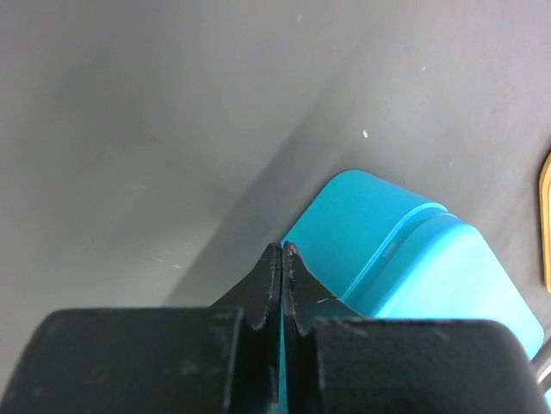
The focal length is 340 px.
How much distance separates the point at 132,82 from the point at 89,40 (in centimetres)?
1.8

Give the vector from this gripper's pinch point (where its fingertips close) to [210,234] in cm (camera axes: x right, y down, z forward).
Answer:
(-3.4, -0.6, 1.2)

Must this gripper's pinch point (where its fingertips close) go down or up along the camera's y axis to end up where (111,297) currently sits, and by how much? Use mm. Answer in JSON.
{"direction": "down", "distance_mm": 21}

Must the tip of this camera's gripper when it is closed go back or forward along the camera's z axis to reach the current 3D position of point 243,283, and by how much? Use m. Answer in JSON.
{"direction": "back", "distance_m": 0.052}

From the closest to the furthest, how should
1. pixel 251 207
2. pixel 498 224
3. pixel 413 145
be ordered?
1. pixel 251 207
2. pixel 413 145
3. pixel 498 224

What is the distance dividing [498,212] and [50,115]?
12.21 inches

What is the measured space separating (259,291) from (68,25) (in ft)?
0.349

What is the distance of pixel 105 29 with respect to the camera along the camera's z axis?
0.377 feet

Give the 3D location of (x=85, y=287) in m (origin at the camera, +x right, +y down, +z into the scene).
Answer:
(-0.083, 0.034, 0.143)

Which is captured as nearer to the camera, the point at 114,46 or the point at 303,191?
the point at 114,46

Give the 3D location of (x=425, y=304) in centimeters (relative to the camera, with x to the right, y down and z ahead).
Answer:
(5.8, 3.8, 13.3)

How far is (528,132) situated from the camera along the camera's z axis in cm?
25.5

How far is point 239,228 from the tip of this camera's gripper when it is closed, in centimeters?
3.0

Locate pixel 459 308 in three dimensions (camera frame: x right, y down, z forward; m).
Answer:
(0.080, 0.045, 0.149)

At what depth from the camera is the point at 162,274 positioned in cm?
15.8

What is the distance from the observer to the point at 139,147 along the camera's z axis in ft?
0.437

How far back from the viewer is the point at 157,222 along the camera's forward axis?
0.148 metres

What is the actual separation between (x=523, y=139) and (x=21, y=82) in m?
0.308

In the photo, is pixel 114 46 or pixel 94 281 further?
pixel 94 281

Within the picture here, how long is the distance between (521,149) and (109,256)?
293 mm

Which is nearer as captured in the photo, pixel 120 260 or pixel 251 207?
pixel 120 260

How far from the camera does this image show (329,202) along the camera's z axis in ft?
0.553

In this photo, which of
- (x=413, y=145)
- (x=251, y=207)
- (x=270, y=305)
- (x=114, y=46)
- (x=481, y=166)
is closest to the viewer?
(x=270, y=305)

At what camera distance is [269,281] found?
0.321 feet

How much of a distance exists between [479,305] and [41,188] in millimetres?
196

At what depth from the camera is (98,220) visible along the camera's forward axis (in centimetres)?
13.6

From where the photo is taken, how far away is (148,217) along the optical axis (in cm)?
14.5
